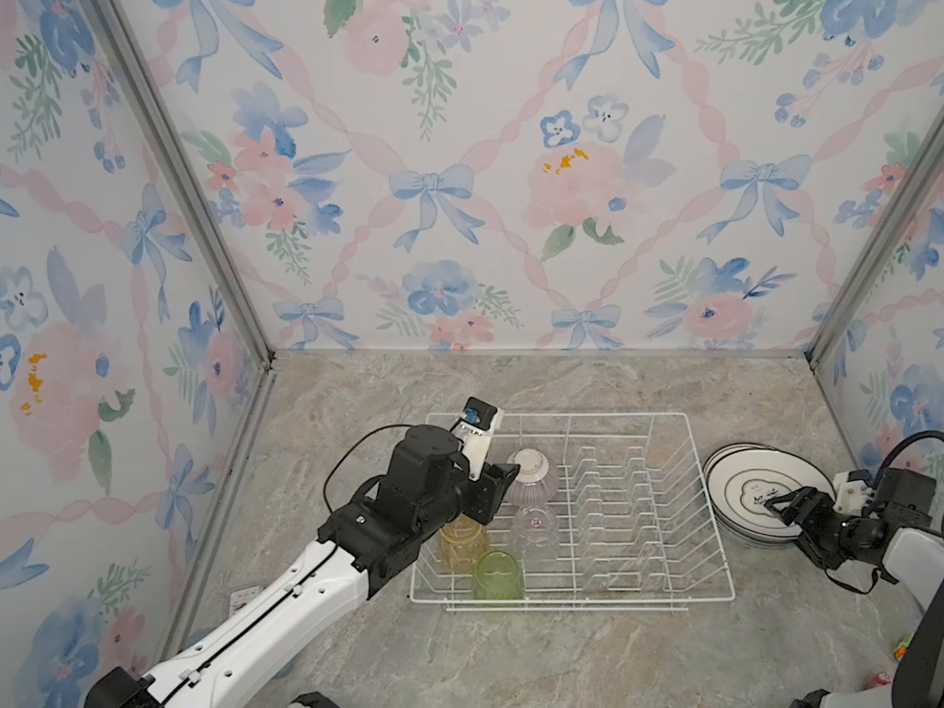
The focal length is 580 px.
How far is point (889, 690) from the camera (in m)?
0.501
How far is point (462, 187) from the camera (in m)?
0.985
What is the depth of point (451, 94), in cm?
87.4
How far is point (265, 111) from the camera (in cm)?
88.3
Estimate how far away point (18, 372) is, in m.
0.622
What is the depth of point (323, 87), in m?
0.861
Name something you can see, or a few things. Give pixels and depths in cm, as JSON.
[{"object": "clear glass cup", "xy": [535, 528], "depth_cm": 85.4}]
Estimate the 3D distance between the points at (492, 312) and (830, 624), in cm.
80.5
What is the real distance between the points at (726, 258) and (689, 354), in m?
0.231
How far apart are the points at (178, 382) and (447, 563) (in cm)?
54.3
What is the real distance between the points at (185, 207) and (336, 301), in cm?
30.3
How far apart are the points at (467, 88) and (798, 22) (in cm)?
47.0
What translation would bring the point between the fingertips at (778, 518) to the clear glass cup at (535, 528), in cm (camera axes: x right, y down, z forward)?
-39.0, 0.4, -6.6
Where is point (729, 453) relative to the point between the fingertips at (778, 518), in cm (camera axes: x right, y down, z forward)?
-3.7, -9.5, 10.5
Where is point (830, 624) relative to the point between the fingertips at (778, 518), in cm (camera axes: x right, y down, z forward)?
5.8, 15.3, -4.6
